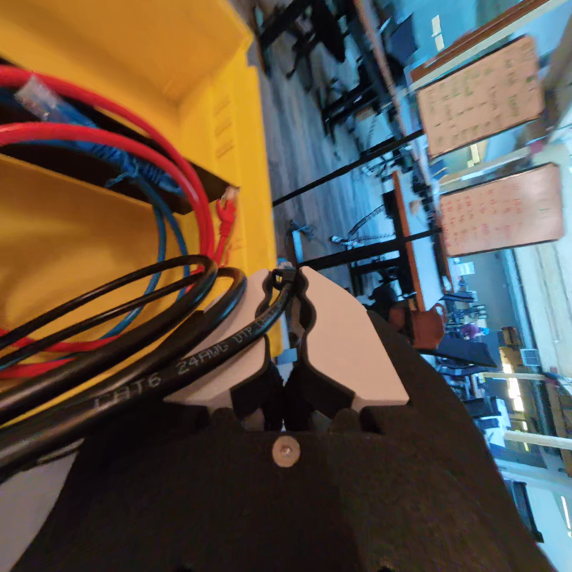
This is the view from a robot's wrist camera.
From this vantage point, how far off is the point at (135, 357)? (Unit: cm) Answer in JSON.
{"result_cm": 17.5}
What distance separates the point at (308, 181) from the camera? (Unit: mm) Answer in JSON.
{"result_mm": 2113}
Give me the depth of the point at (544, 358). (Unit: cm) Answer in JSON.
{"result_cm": 452.5}
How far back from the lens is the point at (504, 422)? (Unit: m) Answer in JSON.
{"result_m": 3.559}
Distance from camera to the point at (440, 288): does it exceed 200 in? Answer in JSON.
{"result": false}
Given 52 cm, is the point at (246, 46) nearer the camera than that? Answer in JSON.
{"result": true}
